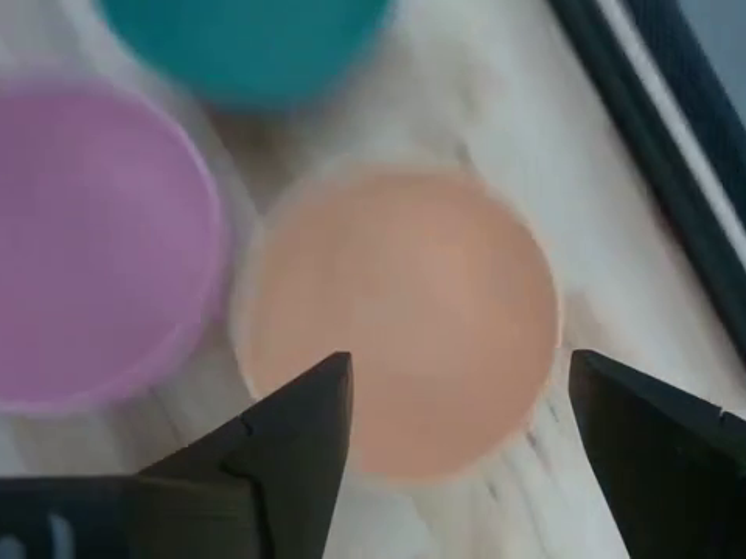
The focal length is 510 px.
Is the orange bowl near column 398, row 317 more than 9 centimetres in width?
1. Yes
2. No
1. Yes
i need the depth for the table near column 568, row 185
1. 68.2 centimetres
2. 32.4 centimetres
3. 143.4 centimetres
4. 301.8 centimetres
2. 32.4 centimetres
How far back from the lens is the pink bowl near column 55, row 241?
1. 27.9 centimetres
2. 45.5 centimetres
1. 27.9 centimetres
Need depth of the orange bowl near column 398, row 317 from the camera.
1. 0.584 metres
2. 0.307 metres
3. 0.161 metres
2. 0.307 metres
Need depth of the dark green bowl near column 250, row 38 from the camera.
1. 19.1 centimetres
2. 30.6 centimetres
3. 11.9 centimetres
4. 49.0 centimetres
2. 30.6 centimetres
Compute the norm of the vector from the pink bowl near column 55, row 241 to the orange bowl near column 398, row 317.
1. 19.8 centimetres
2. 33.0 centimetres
1. 19.8 centimetres
